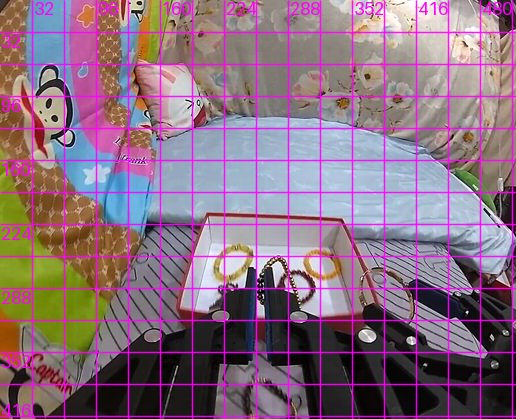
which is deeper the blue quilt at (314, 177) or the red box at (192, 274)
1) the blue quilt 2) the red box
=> 1
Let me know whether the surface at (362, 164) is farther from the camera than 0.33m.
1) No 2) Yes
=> 2
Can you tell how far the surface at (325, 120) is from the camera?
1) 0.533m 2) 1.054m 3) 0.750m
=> 2
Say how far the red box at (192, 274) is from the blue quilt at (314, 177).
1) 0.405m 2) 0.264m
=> 1
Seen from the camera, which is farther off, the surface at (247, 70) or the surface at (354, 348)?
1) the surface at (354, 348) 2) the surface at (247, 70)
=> 2
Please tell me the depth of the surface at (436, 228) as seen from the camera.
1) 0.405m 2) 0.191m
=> 1
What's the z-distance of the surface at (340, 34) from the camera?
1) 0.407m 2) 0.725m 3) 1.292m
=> 2
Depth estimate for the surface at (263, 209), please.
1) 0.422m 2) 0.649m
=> 1
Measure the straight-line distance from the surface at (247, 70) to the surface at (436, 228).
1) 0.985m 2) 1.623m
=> 1
